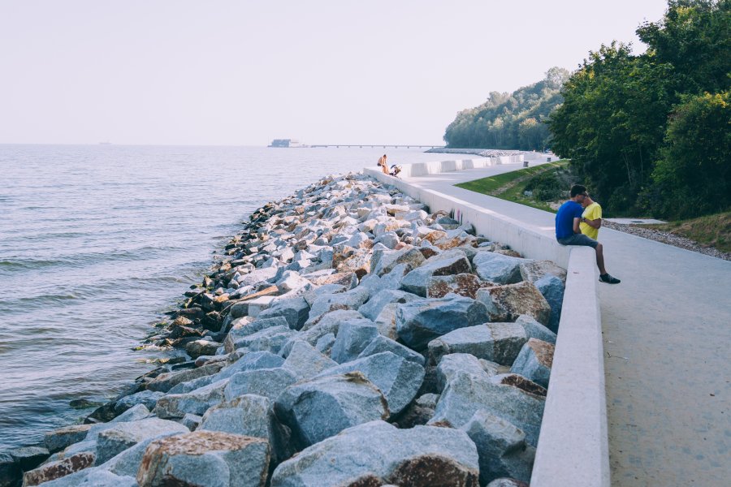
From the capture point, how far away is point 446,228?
1389 centimetres

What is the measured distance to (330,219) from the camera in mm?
19859

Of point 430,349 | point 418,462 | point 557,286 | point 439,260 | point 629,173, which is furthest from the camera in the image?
point 629,173

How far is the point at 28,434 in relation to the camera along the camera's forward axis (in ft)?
25.3

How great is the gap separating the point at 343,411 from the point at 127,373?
6814 millimetres

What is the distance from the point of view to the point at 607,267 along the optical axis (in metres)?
9.75

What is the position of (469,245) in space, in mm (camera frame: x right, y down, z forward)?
(1712, 33, 10172)

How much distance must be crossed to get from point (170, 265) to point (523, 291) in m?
15.4

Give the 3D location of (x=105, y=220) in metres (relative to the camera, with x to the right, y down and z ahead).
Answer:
(-12.97, -1.16, 30.98)

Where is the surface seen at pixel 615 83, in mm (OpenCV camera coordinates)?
(9100, -5845, 22594)

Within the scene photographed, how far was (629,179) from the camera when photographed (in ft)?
77.9

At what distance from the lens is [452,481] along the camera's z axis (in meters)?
3.24

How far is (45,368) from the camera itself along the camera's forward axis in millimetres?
10219

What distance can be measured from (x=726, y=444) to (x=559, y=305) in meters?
2.59

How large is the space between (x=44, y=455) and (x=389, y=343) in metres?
3.99

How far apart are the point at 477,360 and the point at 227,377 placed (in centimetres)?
257

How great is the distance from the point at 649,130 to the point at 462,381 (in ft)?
64.4

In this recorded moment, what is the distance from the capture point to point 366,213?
1852 centimetres

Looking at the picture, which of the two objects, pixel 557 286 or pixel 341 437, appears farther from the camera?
pixel 557 286

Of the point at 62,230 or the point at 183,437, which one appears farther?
the point at 62,230

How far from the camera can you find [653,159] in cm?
2130

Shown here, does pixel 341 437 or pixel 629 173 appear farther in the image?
pixel 629 173

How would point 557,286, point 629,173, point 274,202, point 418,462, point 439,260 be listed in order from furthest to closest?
point 274,202 → point 629,173 → point 439,260 → point 557,286 → point 418,462
